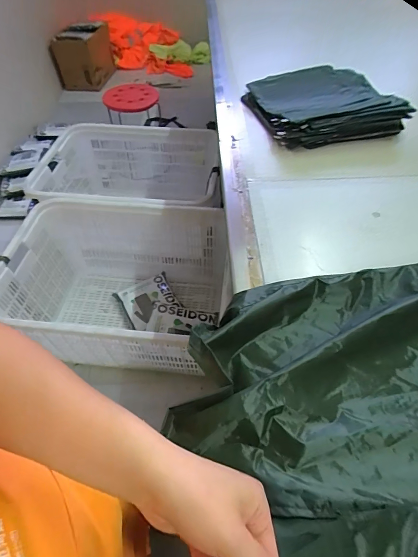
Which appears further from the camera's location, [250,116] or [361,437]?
[250,116]

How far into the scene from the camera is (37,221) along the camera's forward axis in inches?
52.71

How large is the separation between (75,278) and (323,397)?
1.352 metres

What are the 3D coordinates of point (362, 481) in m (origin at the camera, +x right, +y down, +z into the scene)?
(0.169, 0.222, 0.366)

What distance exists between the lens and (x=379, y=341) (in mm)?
461

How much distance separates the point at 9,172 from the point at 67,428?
1.985 meters

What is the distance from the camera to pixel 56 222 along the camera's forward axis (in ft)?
4.485

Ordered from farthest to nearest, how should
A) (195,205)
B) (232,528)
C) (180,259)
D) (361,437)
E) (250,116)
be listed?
(180,259)
(195,205)
(250,116)
(361,437)
(232,528)

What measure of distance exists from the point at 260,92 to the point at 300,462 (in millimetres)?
917

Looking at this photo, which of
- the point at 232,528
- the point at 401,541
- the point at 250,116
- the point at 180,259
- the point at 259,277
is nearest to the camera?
the point at 232,528

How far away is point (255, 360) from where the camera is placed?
0.458m

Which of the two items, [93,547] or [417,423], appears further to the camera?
[417,423]

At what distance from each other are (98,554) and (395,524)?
29.8 cm

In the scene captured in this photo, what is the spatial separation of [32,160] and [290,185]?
5.528ft

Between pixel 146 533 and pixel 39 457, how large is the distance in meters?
0.448

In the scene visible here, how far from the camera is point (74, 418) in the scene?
0.816ft

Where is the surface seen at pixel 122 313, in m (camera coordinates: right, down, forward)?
(-0.368, 0.149, 1.434)

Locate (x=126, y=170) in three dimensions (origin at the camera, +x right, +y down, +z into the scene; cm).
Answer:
(-45.3, -59.2, 184.7)

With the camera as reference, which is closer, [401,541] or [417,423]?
[401,541]

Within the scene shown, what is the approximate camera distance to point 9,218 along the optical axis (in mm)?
1792

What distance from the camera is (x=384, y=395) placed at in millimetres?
424

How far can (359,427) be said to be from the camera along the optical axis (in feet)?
1.282

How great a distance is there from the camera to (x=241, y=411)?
39.0 centimetres
